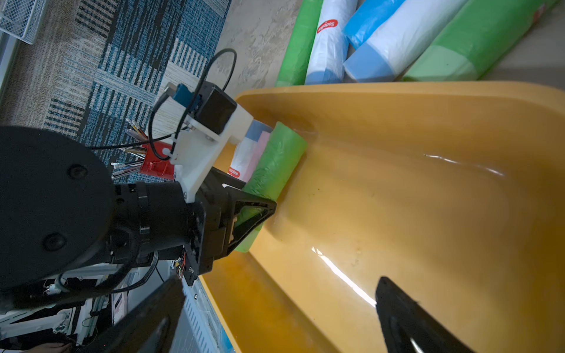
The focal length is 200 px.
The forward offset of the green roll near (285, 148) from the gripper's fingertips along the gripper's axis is 17.5 centimetres.
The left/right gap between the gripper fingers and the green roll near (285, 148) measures 0.7 centimetres right.
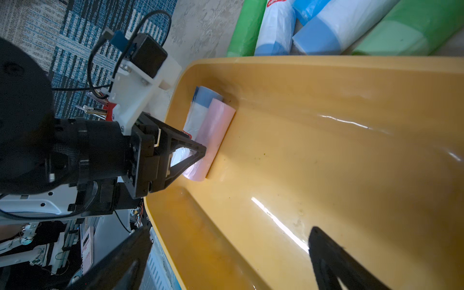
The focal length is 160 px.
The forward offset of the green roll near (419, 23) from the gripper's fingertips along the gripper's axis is 8.1 centimetres.
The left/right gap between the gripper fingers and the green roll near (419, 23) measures 13.8 centimetres right.
